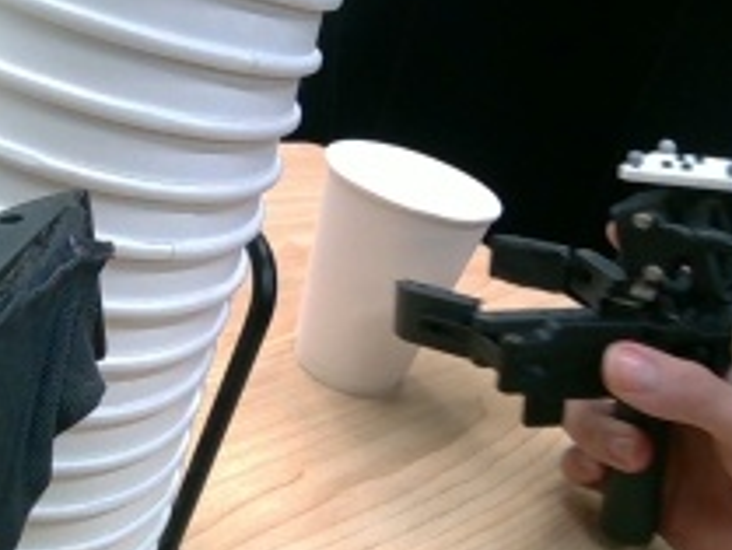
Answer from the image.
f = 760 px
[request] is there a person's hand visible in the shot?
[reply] yes, part of a hand shows at the lower right.
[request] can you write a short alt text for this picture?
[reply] A hand holds a black gripper device near white paper cups on a wooden table.
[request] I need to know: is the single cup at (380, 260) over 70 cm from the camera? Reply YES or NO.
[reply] NO
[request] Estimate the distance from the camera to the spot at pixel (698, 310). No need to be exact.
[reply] 29 cm
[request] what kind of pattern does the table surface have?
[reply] light wood grain
